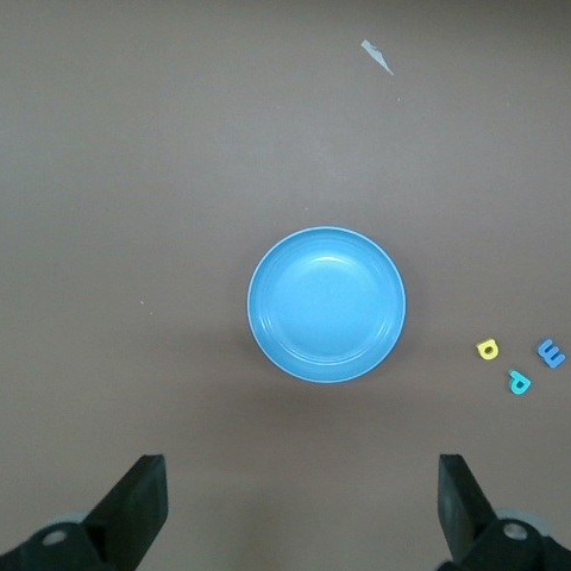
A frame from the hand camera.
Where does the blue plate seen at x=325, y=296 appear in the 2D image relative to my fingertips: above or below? Above
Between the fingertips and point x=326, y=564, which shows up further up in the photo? The fingertips
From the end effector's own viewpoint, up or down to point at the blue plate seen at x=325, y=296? Up
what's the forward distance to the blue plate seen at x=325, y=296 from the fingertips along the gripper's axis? 17.2 in
